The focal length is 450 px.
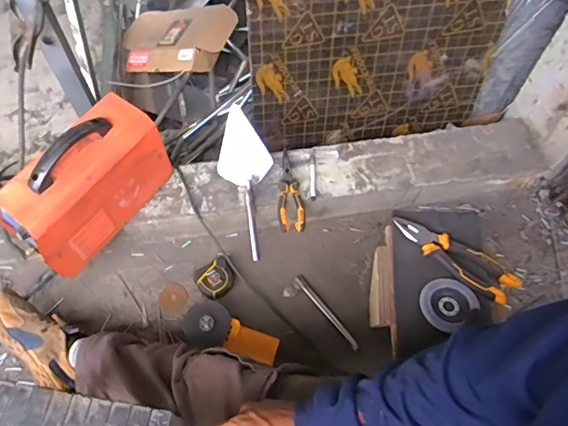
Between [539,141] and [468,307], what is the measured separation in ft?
1.943

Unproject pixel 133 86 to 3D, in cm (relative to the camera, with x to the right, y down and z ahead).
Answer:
(-47.2, -39.7, 138.8)

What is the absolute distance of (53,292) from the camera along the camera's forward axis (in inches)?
39.47

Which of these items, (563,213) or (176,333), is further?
(563,213)

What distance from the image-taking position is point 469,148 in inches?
43.31

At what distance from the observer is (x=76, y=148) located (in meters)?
0.831

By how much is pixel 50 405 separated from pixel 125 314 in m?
0.458

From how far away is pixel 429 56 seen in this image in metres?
1.048

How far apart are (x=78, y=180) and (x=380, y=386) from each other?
615mm

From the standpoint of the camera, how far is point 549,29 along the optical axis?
1.087 m

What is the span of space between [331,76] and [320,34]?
4.22 inches

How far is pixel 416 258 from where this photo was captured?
2.393ft

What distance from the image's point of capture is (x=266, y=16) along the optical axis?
0.916m

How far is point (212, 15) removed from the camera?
1.407 metres

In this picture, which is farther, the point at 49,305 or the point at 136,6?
the point at 136,6

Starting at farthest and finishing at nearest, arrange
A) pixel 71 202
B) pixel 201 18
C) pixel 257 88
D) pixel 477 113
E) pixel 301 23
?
pixel 201 18 → pixel 477 113 → pixel 257 88 → pixel 301 23 → pixel 71 202

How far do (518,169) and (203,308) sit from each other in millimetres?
764

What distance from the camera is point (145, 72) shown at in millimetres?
1423

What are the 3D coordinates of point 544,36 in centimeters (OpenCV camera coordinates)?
(59.9, -41.0, 110.3)

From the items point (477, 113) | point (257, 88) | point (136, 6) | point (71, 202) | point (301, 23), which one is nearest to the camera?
point (71, 202)

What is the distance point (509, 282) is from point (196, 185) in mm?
648

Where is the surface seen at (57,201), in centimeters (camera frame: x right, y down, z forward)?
(-40.3, -2.0, 77.7)
